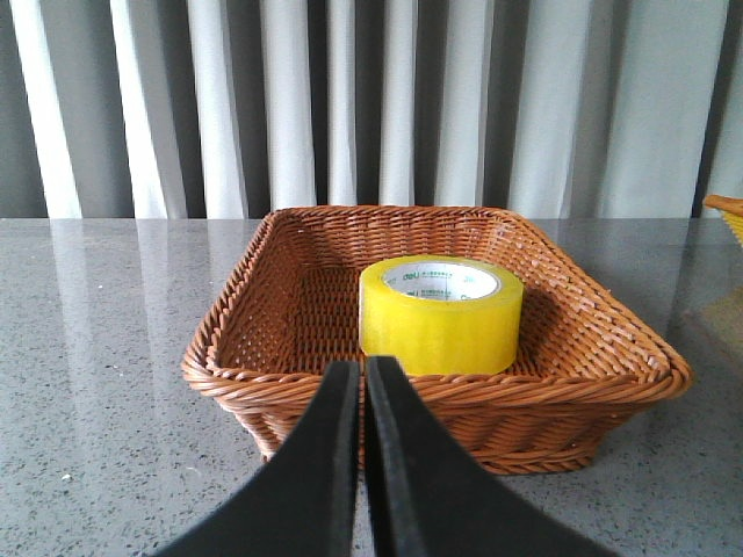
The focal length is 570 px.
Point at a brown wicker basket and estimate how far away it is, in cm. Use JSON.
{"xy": [592, 366], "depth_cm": 33.1}
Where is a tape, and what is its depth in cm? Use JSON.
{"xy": [442, 313], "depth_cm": 34.0}
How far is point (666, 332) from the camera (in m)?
0.452
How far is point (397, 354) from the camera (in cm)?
35.9
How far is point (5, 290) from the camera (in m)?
0.545
